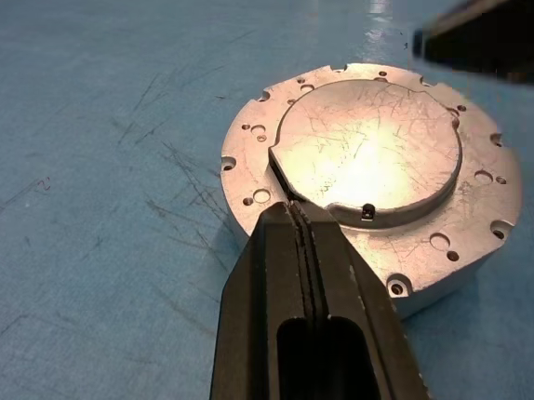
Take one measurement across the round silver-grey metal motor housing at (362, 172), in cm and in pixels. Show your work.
Physical size ≈ 9.3 cm
Edge pixels: (237, 115), (506, 238)
Apparent size = √((506 - 237)² + (238 - 115)²) = 296 px
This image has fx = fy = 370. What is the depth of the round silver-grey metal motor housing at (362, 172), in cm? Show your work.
Distance from the camera = focal length × physical size / apparent size = 370 × 9.3 / 296 = 11.6 cm
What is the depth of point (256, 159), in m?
0.122
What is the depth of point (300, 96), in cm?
14.0
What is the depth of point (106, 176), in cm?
17.2
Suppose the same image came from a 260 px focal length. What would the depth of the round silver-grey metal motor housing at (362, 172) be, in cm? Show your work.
Distance from the camera = focal length × physical size / apparent size = 260 × 9.3 / 296 = 8.2 cm
